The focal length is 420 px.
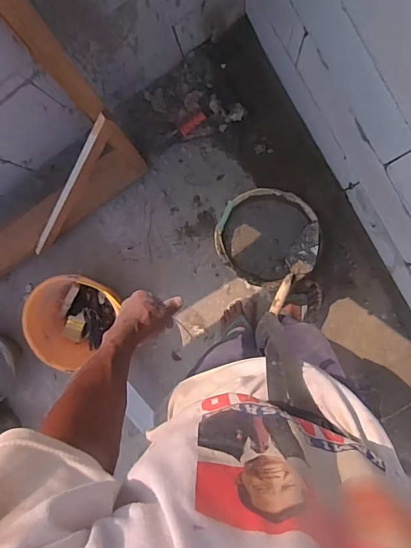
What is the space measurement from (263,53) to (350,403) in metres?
1.106

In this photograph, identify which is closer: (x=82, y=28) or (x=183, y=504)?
(x=183, y=504)

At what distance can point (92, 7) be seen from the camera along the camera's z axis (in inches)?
37.04

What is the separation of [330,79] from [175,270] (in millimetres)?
710

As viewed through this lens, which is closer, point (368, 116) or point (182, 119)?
point (368, 116)

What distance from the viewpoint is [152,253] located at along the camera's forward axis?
4.582 feet

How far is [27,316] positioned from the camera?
4.171ft

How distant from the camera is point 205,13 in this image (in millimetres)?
1162

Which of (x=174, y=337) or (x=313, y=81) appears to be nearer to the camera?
(x=313, y=81)

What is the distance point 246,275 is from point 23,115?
699 mm

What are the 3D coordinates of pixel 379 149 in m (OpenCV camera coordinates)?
(0.369, -0.258, 0.904)

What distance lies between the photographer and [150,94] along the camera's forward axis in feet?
4.376

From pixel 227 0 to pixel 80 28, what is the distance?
0.412 metres

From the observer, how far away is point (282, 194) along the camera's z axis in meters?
1.156

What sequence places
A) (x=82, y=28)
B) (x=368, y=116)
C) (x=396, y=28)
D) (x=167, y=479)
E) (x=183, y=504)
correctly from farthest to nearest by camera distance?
(x=82, y=28)
(x=368, y=116)
(x=396, y=28)
(x=167, y=479)
(x=183, y=504)

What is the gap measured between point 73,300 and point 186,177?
1.740ft

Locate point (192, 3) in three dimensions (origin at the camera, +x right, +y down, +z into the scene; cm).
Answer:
(-3.0, -65.8, 110.1)

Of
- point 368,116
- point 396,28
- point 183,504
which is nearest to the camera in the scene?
point 183,504

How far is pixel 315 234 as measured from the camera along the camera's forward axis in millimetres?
1165

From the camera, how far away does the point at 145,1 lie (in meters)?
0.996

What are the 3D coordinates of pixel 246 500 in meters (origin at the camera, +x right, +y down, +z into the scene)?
(0.026, 0.146, 0.257)

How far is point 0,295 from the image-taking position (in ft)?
4.732

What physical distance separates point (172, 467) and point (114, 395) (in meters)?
0.224
